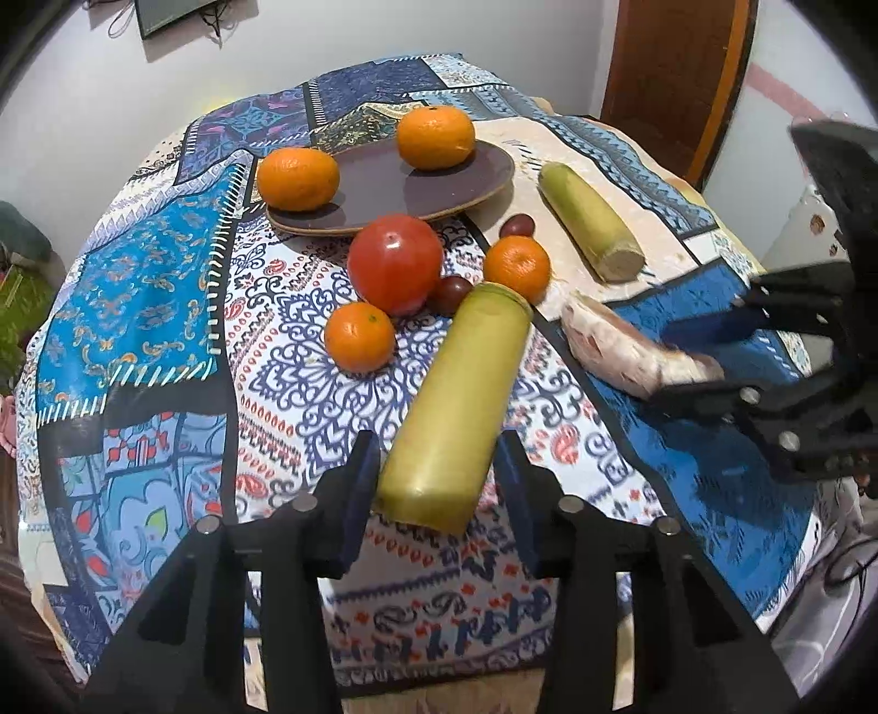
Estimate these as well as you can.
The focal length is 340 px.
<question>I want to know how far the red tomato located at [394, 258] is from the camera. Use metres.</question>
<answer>Maybe 0.144 m.</answer>
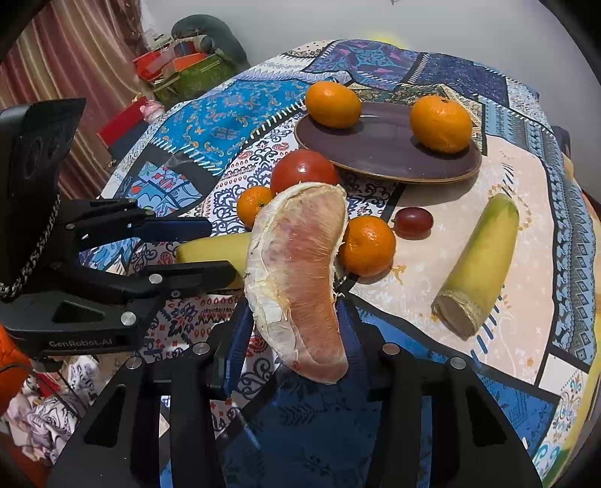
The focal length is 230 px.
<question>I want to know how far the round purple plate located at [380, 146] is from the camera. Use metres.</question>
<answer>Maybe 0.204 m.</answer>
